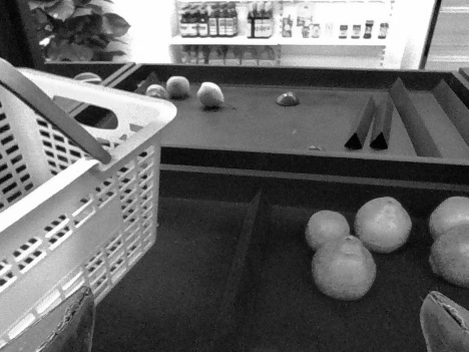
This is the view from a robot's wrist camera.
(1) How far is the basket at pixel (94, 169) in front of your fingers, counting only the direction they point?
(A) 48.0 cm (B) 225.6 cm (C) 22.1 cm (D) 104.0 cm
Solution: (C) 22.1 cm
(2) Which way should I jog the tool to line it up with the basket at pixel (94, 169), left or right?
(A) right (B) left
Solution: (B) left
